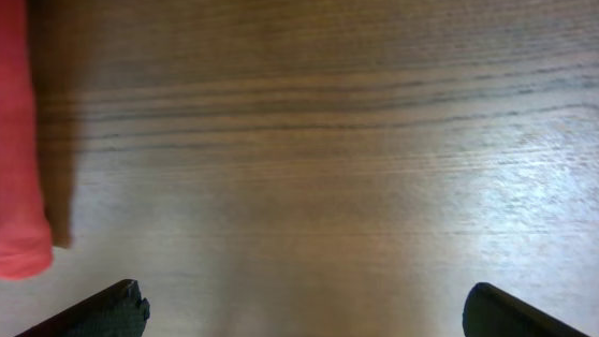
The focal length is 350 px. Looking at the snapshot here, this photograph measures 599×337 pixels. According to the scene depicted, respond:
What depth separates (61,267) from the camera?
28.1cm

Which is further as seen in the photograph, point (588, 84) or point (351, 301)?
point (351, 301)

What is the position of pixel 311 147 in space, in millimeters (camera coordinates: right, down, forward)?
(7, -11, 185)

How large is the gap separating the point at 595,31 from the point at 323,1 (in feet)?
0.362

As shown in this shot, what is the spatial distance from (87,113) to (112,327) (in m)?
0.154

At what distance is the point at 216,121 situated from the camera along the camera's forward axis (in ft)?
0.609

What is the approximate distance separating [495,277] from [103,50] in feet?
0.851

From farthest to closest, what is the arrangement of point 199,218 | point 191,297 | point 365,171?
point 191,297
point 199,218
point 365,171

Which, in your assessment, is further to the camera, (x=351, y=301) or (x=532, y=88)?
(x=351, y=301)

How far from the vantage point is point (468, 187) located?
18.5cm

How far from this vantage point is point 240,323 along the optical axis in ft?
0.937

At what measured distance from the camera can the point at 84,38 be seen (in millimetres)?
172

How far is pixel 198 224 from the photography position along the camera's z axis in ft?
0.755

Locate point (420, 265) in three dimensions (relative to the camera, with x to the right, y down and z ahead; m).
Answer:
(0.077, 0.062, 0.220)

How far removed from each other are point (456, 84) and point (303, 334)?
223mm

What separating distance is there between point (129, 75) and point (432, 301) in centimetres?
23.3

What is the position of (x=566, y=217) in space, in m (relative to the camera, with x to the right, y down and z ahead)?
(0.145, 0.027, 0.185)

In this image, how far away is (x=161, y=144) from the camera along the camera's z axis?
19.9 centimetres

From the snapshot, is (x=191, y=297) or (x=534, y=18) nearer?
(x=534, y=18)

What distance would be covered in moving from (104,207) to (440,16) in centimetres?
22.9

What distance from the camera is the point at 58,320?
6.8 centimetres

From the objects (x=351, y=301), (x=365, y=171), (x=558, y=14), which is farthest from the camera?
(x=351, y=301)

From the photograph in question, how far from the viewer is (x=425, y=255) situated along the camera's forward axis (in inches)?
8.47
